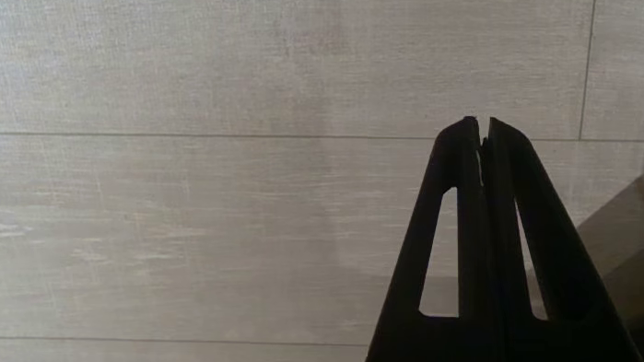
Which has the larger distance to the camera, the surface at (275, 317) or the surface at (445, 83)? The surface at (275, 317) sits farther back.
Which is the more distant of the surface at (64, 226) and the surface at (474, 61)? The surface at (64, 226) is farther.
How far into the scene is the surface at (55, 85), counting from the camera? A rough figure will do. About 485 mm.
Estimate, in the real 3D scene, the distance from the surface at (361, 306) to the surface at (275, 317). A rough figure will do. I get 76 mm.
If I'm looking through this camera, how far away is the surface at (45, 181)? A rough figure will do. About 523 mm from the camera.
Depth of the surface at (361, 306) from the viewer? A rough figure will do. Approximately 519 mm.
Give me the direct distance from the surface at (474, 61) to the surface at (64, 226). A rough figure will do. About 362 mm.
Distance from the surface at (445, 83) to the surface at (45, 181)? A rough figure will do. My estimate is 329 mm.
